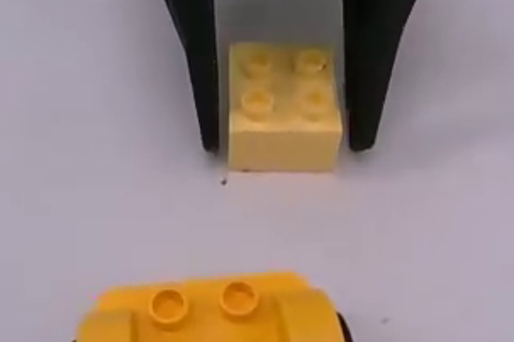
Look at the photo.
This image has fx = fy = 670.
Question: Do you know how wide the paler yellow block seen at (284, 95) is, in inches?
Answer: 1.2 in

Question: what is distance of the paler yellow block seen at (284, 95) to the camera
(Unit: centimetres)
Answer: 19.3 cm

